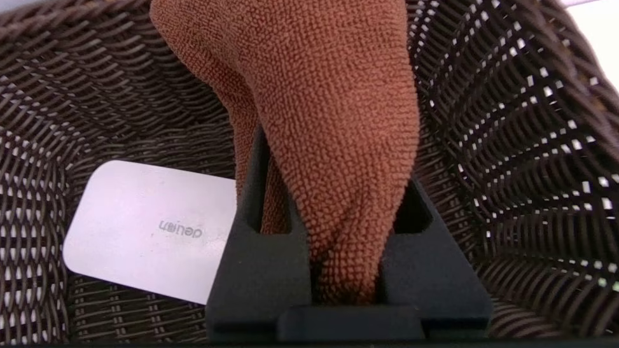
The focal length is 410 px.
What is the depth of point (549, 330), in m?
0.14
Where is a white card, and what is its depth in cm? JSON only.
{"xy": [147, 236], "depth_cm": 20.0}
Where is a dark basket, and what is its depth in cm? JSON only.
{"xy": [48, 91], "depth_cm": 22.6}
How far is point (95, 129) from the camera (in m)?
0.26
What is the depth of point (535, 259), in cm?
17.2
